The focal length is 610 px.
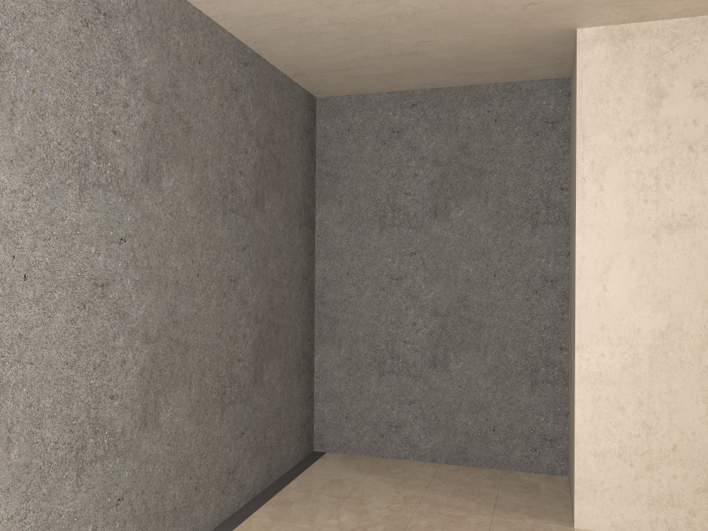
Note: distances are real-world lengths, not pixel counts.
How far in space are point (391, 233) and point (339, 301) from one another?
0.60 m

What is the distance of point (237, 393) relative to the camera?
3.25m

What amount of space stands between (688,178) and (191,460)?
269cm

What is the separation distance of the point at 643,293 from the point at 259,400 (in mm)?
2113

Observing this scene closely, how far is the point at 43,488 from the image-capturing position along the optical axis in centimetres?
200

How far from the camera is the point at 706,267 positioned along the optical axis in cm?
289

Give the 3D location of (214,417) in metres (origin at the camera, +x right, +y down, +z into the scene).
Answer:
(-0.69, 0.75, 3.03)

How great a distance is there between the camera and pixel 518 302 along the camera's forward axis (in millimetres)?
3920

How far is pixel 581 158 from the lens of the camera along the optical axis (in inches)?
121

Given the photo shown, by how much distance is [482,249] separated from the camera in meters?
3.99

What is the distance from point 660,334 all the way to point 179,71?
2.56 m

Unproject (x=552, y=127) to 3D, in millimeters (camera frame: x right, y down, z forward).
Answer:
(1249, -870, 3867)

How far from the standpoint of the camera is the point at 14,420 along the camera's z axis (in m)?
1.89

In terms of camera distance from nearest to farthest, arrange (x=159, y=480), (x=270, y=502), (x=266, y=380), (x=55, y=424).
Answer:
(x=55, y=424) < (x=159, y=480) < (x=270, y=502) < (x=266, y=380)

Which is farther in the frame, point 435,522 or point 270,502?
point 270,502

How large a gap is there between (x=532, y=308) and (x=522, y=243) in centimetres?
42

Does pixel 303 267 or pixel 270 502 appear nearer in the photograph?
pixel 270 502

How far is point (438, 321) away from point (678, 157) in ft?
5.76

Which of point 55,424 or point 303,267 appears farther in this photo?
point 303,267

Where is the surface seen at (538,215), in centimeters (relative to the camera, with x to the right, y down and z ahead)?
(117, -32, 389)

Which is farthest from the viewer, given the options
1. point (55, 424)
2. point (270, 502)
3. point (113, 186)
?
point (270, 502)

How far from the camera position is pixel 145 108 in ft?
8.18

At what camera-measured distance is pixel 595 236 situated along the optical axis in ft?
9.97
